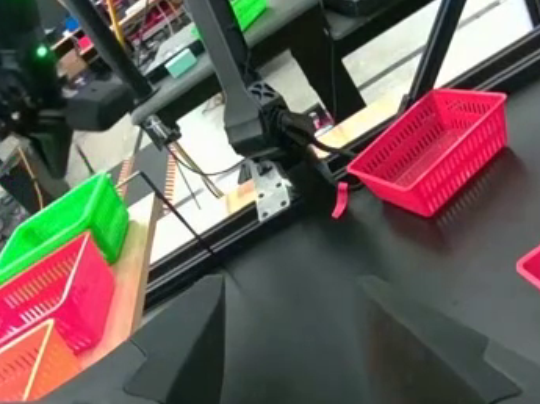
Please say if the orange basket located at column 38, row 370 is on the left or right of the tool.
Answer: Going by the photo, left.
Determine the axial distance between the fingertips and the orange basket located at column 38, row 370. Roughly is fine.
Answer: Estimated 8 in.
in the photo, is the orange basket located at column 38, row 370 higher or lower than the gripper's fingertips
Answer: The orange basket located at column 38, row 370 is lower in the photo.
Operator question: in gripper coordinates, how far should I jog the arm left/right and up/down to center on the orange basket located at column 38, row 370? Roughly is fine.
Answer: The gripper should go 6 in to the left and 7 in down.
